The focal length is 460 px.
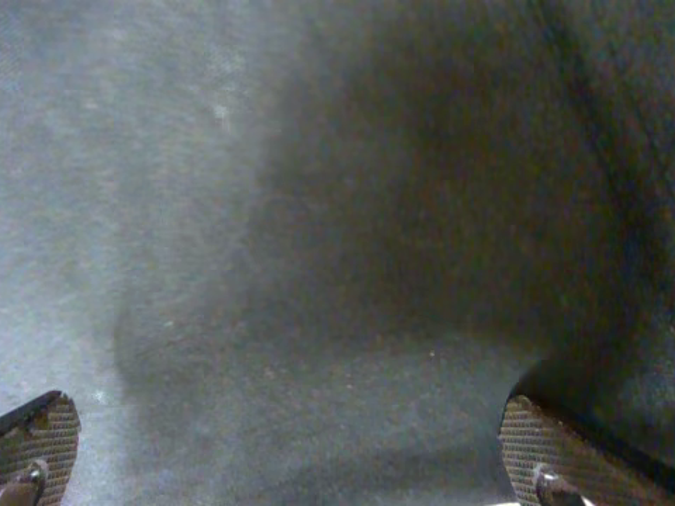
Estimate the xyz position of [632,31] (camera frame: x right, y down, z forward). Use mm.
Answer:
(44, -34, 74)

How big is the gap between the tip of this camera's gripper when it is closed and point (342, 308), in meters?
0.03

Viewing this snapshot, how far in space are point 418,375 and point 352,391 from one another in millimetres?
15

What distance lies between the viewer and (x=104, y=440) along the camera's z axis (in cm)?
12.3

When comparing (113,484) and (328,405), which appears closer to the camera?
(328,405)

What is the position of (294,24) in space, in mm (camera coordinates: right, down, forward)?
(-8, -40, 78)

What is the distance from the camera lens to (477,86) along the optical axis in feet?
0.26

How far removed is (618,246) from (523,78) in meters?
0.04

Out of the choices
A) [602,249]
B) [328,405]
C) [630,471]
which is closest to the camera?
[630,471]

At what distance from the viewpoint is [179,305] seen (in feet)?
0.34

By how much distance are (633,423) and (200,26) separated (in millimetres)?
115

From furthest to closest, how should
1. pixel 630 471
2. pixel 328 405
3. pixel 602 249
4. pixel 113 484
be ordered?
pixel 113 484 > pixel 328 405 > pixel 602 249 > pixel 630 471

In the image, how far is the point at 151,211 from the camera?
95mm

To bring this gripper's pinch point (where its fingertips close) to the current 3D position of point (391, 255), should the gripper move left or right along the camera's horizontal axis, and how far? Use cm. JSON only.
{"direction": "right", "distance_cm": 2.1}

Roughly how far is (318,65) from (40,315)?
94mm

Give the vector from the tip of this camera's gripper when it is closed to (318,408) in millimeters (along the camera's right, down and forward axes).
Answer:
(6, 2, 14)

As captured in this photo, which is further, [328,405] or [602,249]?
[328,405]

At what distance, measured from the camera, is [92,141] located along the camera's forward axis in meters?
0.09

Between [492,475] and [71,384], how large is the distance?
0.11 m

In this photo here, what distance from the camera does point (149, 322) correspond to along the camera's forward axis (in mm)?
106

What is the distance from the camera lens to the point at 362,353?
101 millimetres

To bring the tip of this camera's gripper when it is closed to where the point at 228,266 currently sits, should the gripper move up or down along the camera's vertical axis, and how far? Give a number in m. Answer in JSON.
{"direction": "up", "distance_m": 0.032}

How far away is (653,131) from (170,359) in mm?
107

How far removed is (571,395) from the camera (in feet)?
0.32

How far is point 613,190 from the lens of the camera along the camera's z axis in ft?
0.27

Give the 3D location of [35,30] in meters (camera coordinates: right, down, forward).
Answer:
(-0.060, -0.044, 0.084)

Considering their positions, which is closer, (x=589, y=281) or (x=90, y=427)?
(x=589, y=281)
